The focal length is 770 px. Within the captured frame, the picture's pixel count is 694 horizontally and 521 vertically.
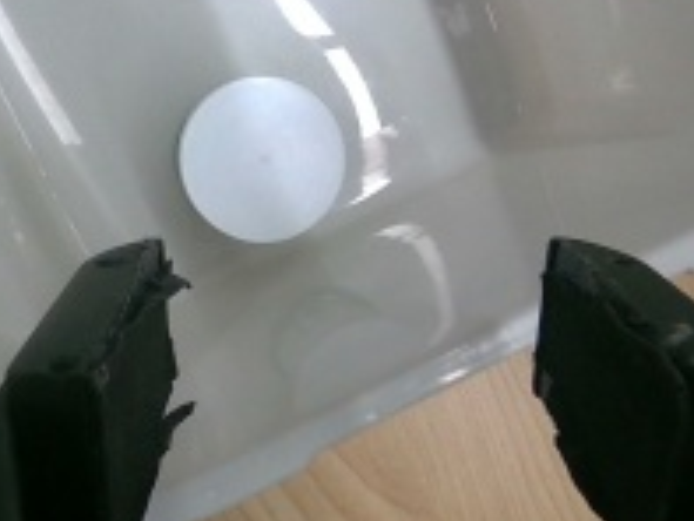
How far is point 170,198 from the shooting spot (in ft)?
0.77

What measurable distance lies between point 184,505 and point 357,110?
154 mm

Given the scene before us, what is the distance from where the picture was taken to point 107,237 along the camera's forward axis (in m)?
0.23

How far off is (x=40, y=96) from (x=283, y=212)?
9.1 centimetres

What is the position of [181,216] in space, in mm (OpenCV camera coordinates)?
(-52, -14, 235)

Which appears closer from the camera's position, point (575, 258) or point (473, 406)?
point (575, 258)

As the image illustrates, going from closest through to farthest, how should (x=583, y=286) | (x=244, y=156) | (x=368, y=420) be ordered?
(x=583, y=286) → (x=368, y=420) → (x=244, y=156)

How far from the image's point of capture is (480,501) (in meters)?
0.28

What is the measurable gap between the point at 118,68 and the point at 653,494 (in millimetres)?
194

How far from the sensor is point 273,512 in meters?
0.26

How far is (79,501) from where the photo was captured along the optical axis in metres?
0.07

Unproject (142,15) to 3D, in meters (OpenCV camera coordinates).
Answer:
(-0.061, -0.073, 0.224)

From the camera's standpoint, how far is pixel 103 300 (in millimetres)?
83

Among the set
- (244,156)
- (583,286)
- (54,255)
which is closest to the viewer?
(583,286)

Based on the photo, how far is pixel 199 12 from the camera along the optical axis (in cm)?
22.7

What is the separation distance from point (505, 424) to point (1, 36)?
0.675ft

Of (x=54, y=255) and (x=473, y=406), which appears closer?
(x=54, y=255)

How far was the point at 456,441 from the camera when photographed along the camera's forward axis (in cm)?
26.9

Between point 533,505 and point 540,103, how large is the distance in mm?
142

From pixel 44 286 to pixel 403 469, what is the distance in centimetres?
13.4

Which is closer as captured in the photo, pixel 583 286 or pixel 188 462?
pixel 583 286

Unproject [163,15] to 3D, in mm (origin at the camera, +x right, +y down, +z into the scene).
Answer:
(-55, -73, 225)

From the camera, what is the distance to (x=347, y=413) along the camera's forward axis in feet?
0.40
